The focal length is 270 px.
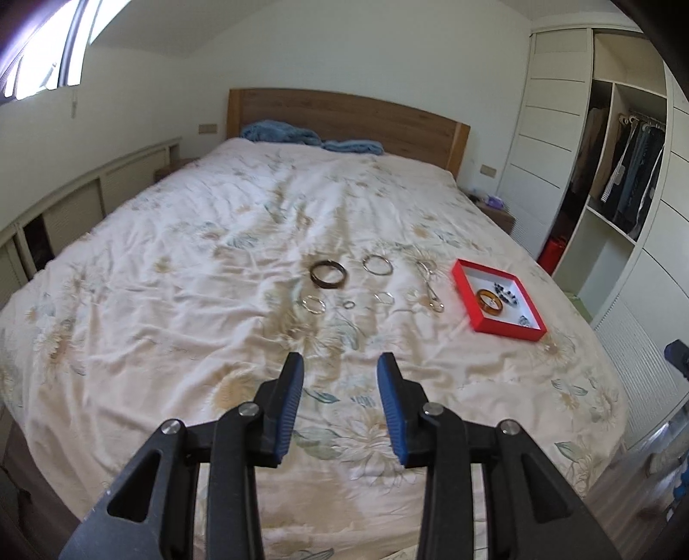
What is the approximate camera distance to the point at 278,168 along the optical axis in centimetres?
115.2

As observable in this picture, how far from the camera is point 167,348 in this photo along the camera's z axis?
1.040ft

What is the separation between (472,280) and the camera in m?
0.605

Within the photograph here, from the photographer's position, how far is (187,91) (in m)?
1.384

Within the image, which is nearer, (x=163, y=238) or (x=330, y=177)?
(x=163, y=238)

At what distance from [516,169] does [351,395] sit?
2.338m

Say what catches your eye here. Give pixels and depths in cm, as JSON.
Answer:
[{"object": "bed", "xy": [172, 267], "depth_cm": 46.4}]

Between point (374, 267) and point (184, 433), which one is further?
point (374, 267)

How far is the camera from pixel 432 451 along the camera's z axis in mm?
62

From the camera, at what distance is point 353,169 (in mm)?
1283

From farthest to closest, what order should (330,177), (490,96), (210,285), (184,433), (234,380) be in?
(490,96), (330,177), (210,285), (234,380), (184,433)

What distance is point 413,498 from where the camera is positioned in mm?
218

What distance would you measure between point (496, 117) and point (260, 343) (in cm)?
242.2

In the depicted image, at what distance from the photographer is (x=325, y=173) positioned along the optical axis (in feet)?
3.739

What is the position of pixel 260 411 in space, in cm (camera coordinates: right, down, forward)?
(-2.6, 3.9, 7.6)

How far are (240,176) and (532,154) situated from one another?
210.3 cm

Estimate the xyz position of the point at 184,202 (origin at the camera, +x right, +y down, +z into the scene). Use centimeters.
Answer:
(-53.8, -30.0, 75.7)

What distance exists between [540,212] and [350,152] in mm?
1436
